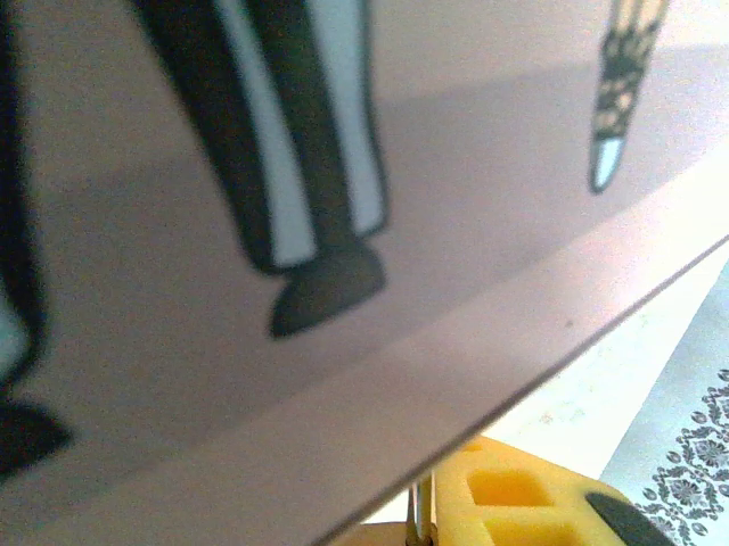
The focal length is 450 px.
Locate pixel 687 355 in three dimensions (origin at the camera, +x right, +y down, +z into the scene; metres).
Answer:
(0.399, 0.095, 0.535)

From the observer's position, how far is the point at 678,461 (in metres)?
0.537

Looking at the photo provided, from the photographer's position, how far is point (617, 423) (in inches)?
18.61

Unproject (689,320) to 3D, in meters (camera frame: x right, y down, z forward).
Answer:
(0.351, 0.046, 0.467)

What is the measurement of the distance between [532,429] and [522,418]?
0.104ft

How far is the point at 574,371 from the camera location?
31.2cm

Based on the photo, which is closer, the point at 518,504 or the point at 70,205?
the point at 70,205

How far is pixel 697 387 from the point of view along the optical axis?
0.527 meters

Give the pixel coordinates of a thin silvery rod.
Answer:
(422,514)

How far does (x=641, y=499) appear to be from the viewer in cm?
56.4

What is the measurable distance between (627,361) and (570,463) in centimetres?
11.5

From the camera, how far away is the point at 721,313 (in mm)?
514

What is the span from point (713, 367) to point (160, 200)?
65.9 centimetres

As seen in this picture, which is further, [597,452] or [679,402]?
[679,402]

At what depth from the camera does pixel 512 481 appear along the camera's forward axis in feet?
0.226

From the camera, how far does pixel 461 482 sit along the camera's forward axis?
6.7 centimetres

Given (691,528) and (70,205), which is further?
(691,528)

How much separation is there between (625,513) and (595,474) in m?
0.566
